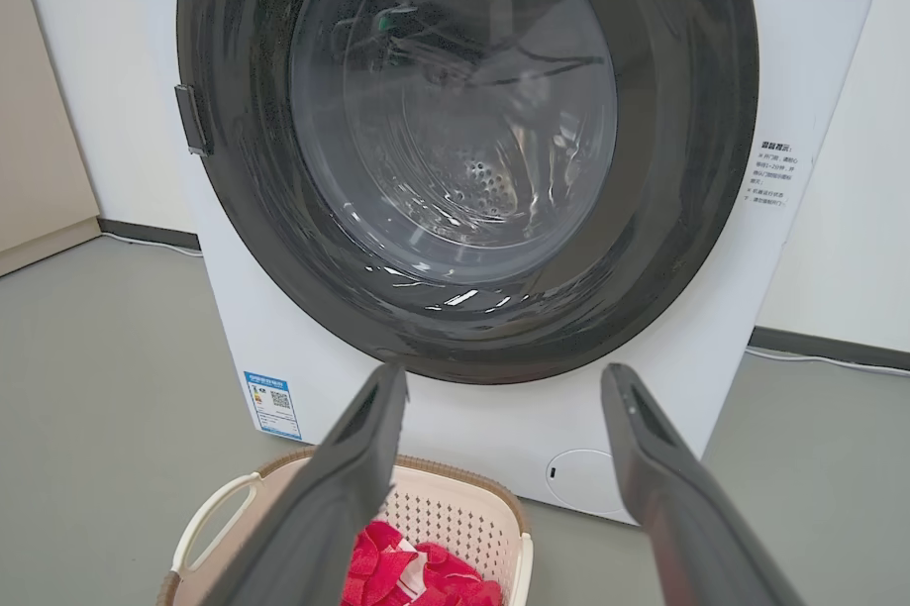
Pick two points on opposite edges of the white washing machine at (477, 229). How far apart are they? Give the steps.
True size: about 56.2 cm
Edge pixels: (199, 229), (788, 229)
Apparent size = 788 - 199 = 589 px
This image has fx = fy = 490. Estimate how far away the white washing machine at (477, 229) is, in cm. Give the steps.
Depth = focal length * true size / apparent size = 490 * 56.2 / 589 = 46.8 cm
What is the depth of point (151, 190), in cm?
116.3
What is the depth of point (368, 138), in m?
0.440
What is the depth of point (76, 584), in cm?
52.9
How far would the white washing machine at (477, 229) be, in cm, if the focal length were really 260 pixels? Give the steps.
Depth = focal length * true size / apparent size = 260 * 56.2 / 589 = 24.8 cm
